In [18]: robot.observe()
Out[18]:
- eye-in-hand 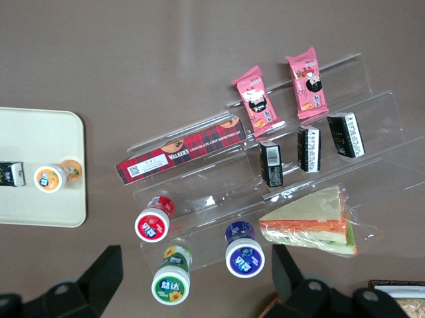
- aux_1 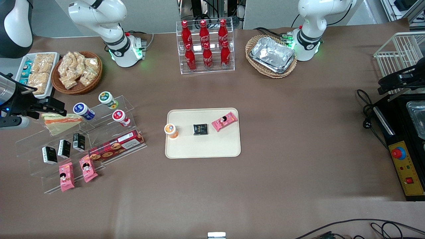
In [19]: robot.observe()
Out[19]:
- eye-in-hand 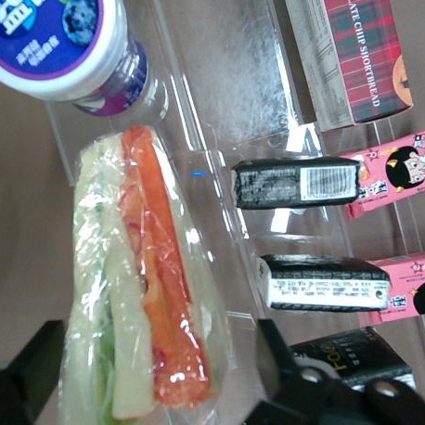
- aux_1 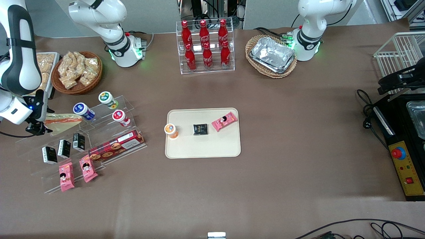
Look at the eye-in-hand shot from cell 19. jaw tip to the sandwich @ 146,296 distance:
3 centimeters
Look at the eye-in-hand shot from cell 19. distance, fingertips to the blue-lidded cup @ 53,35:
12 centimeters
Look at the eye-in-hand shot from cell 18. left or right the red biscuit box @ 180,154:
Left
